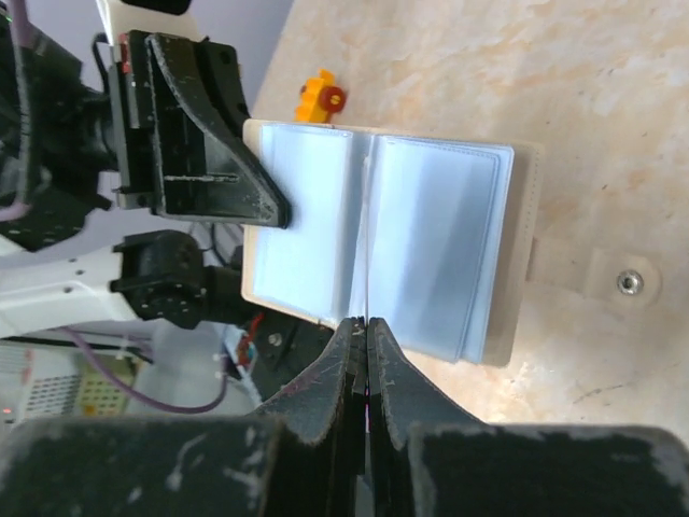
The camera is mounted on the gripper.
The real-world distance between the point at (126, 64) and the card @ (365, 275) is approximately 7 inches.
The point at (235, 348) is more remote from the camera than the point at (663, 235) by 14 inches.
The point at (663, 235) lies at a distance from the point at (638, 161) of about 2 inches.
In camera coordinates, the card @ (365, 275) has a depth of 9 inches.
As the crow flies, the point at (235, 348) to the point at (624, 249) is 18 inches.
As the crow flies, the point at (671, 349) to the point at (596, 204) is 4 inches.
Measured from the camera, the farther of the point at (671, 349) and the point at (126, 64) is the point at (126, 64).
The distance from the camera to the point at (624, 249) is 10 inches.
